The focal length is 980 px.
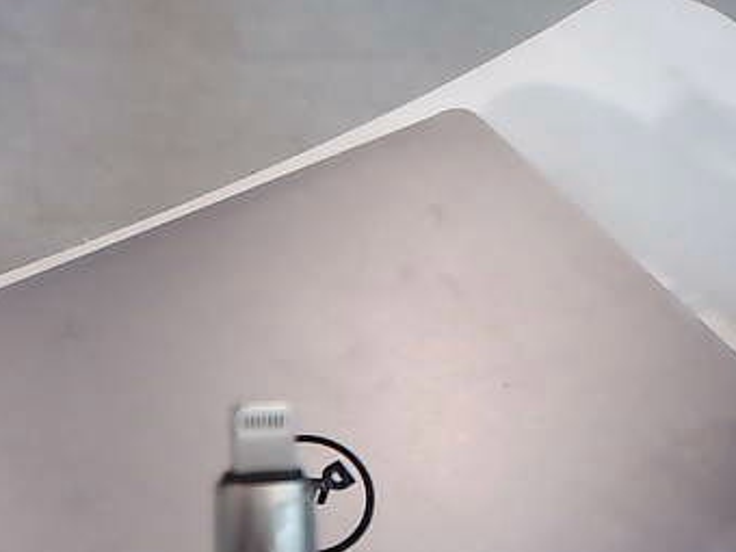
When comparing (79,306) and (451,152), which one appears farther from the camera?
(451,152)

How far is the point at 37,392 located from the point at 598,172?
0.837 ft

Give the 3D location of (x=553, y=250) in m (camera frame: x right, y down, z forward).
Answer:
(0.069, -0.010, 0.367)

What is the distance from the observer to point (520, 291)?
35.2 cm

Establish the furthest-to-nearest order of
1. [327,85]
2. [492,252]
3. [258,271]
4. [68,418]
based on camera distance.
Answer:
1. [327,85]
2. [492,252]
3. [258,271]
4. [68,418]

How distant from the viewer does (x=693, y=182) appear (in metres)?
0.437

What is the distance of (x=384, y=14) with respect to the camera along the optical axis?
1673 mm

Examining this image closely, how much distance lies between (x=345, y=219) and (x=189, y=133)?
1098 millimetres

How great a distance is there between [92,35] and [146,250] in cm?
128.4

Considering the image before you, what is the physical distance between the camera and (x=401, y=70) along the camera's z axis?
5.193ft

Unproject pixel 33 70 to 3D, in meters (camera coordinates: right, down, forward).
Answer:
(-0.486, -0.298, 1.446)

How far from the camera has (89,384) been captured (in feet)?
0.975

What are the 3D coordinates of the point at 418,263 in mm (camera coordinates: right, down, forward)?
(18, -5, 352)

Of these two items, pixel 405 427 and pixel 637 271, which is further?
pixel 637 271

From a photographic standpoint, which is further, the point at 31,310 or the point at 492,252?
the point at 492,252

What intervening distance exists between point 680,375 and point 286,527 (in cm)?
26.9

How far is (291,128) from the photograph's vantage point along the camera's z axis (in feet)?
4.767

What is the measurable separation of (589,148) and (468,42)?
126.7cm

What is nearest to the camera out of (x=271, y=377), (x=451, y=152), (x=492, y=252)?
(x=271, y=377)

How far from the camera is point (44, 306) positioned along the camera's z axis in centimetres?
31.3

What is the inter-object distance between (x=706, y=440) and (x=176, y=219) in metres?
0.194

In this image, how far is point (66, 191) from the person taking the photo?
1303mm

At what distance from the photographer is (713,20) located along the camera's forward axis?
1.716 feet
